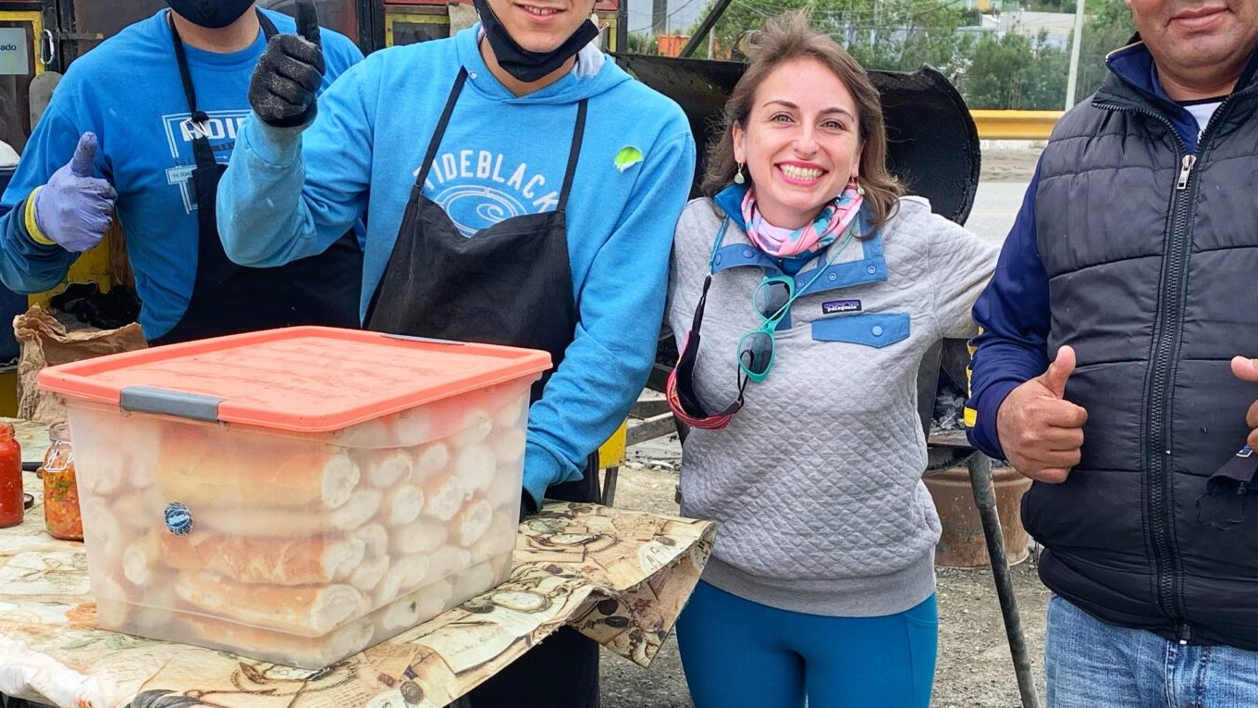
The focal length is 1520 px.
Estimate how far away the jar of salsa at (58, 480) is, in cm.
227.3
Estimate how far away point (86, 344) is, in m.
3.66
